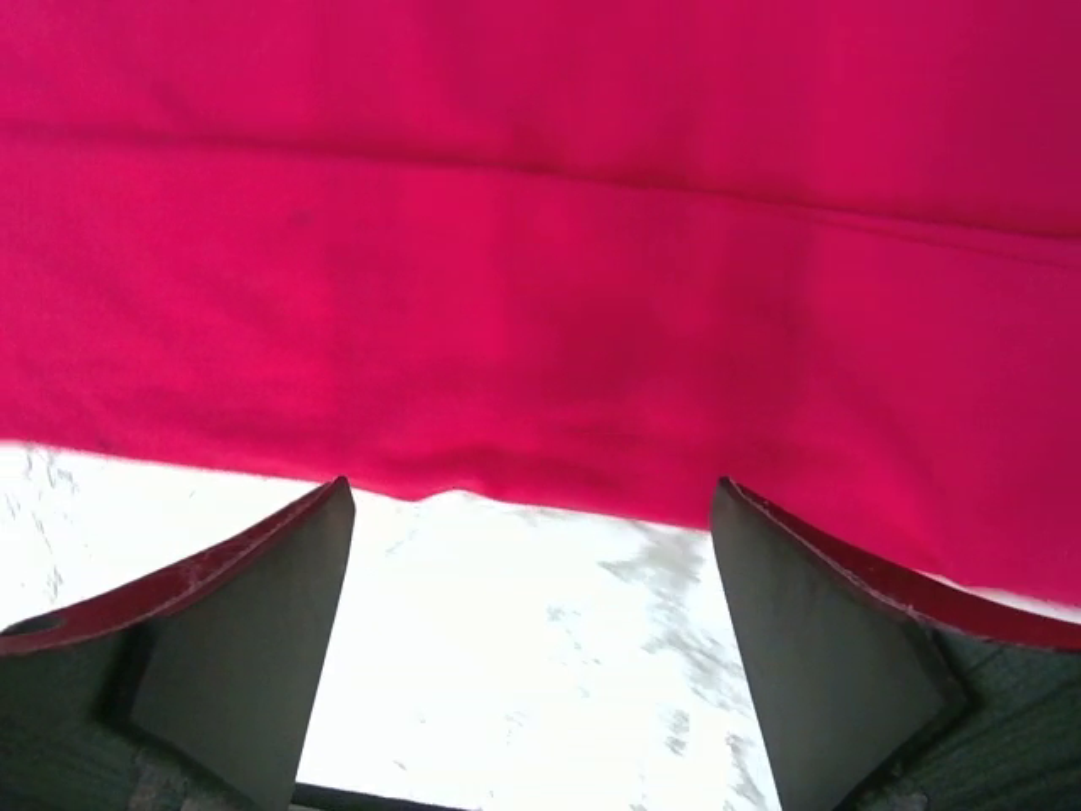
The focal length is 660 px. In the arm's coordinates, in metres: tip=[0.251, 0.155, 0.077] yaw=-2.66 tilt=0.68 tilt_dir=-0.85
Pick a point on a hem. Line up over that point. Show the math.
Hem: pixel (507, 465)
Going straight down, the gripper lands at: (568, 432)
Offset right in the picture: about -0.021 m
Offset up in the picture: about -0.012 m
Picture right, in the arm's axes = (cos(yaw), sin(yaw)) = (cos(-2.66), sin(-2.66)) = (-0.886, -0.463)
Picture up, in the arm's axes = (-sin(yaw), cos(yaw)) = (0.463, -0.886)
Move = offset right * picture right + offset up * picture up = -0.021 * (-0.886, -0.463) + (-0.012) * (0.463, -0.886) = (0.013, 0.020) m
Target = tip + move = (0.251, 0.155) + (0.013, 0.020) = (0.264, 0.175) m
Distance to move = sqrt(0.013^2 + 0.020^2) = 0.024 m
Already lined up (within 0.02 m)? 0.024 >= 0.02, so no
